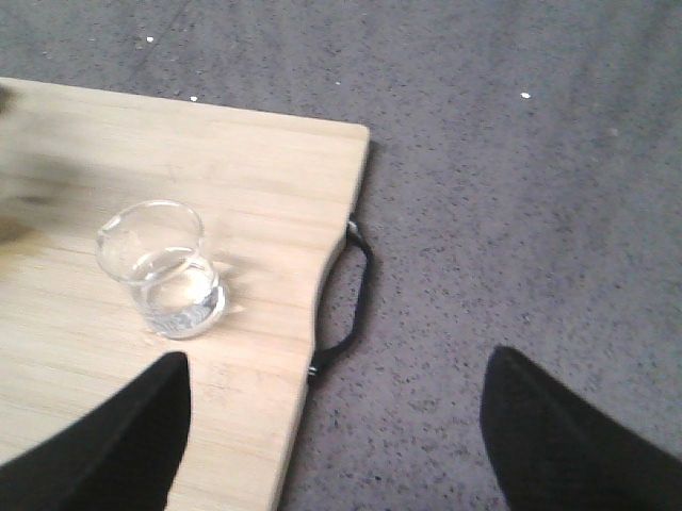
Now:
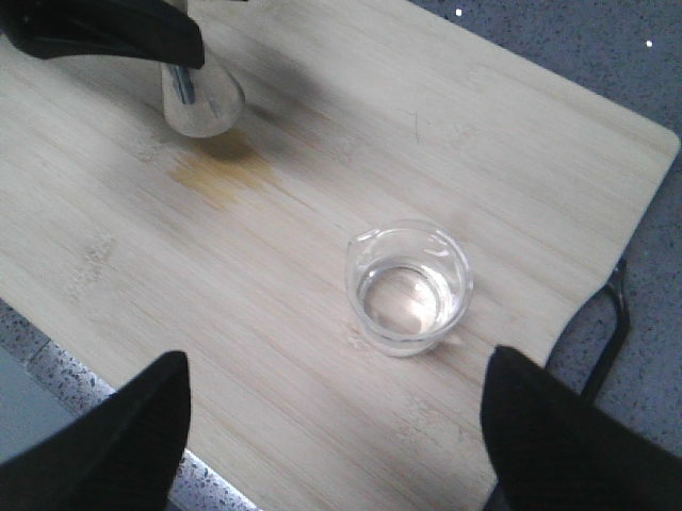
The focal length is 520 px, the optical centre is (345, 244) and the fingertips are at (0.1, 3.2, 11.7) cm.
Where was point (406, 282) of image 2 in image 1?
[183, 277]
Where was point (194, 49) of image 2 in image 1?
out of view
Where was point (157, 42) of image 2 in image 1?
out of view
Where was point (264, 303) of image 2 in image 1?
[60, 340]
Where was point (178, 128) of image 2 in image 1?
out of view
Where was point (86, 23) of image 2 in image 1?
out of view
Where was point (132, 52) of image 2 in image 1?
out of view
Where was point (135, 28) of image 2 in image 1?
out of view
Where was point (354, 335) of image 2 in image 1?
[149, 336]
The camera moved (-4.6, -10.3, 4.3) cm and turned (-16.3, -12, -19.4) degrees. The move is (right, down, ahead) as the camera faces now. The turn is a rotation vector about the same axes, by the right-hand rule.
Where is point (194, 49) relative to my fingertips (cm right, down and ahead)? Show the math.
Same point in image 1: out of view, so can't triangulate
Depth ≈ 19.5 cm
Right of the camera = (x - centre x) · depth / focal length = (194 - 345) · 19.5 / 520 = -5.7 cm
Down from the camera = (y - centre y) · depth / focal length = (49 - 244) · 19.5 / 520 = -7.3 cm
From the fingertips = (right, down, depth) - fingertips = (-5.7, -7.3, 19.5) - (0.1, 3.2, 11.7) = (-5.8, -10.5, 7.8) cm
Between the fingers? no
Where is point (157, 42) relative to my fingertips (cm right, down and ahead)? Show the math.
Same point in image 1: out of view, so can't triangulate
Depth ≈ 19.4 cm
Right of the camera = (x - centre x) · depth / focal length = (157 - 345) · 19.4 / 520 = -7.0 cm
Down from the camera = (y - centre y) · depth / focal length = (42 - 244) · 19.4 / 520 = -7.5 cm
From the fingertips = (right, down, depth) - fingertips = (-7.0, -7.5, 19.4) - (0.1, 3.2, 11.7) = (-7.1, -10.7, 7.7) cm
Between the fingers? no
